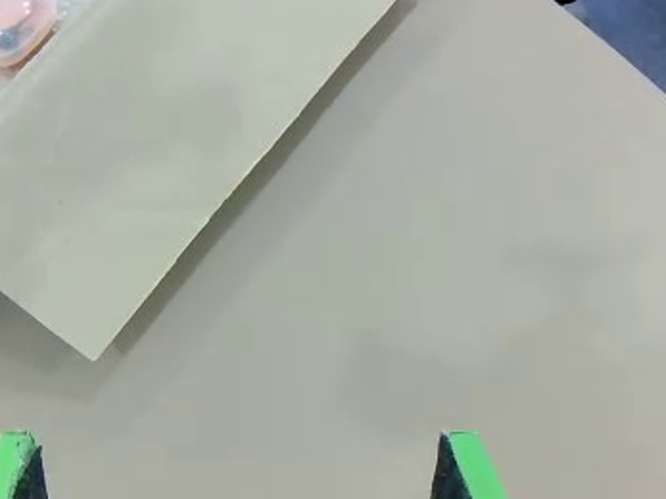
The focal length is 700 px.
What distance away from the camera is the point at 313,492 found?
0.384 metres

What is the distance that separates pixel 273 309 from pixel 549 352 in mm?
179

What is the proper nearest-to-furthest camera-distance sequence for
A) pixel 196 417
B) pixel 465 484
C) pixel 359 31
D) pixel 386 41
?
pixel 465 484, pixel 196 417, pixel 359 31, pixel 386 41

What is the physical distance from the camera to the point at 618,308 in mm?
444

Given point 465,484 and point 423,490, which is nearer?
point 465,484

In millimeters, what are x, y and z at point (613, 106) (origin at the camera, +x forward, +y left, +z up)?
(478, -208, 106)

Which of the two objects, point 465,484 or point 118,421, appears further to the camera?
point 118,421

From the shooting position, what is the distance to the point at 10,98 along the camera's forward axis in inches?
12.02

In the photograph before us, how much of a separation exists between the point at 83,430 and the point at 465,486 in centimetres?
30.7

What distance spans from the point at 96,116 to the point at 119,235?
63 mm

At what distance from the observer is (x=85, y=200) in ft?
1.101

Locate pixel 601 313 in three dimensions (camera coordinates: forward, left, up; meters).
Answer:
(0.440, -0.180, -0.042)

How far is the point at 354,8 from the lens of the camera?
41.2cm

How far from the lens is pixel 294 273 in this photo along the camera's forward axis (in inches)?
16.13

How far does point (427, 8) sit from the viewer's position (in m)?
0.467

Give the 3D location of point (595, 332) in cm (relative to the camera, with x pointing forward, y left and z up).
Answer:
(43.7, -17.5, -5.4)

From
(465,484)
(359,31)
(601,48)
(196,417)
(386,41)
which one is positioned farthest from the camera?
(601,48)

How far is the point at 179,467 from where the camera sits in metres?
0.374

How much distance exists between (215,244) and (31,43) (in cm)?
18.0

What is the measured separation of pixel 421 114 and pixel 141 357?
234 millimetres

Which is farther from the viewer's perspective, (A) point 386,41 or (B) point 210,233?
(A) point 386,41

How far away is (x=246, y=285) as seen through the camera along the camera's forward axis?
0.403 metres

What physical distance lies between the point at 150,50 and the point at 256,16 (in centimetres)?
6.7
